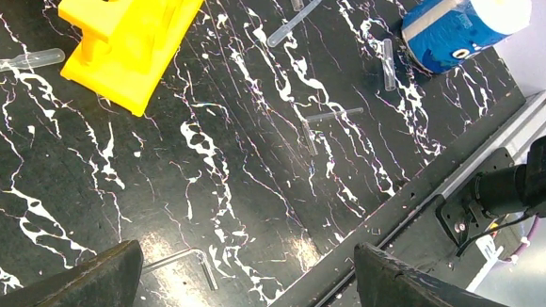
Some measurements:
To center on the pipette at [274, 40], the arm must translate right.
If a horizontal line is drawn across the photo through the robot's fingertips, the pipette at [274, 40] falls above it.
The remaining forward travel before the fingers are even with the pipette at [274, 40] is 34cm.
